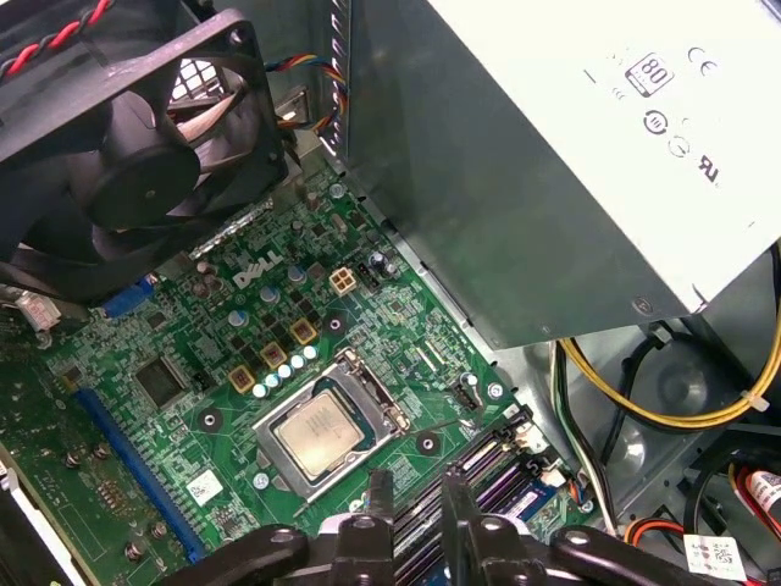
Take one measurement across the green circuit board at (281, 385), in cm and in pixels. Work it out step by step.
Real size ~ 17.9 cm
Opposite edges: (60, 528), (430, 290)
Size in pixels = sqrt((430 - 60)**2 + (528 - 290)**2) = 440 px
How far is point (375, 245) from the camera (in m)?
0.255
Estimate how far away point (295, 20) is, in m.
0.172
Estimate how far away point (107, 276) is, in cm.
17.8
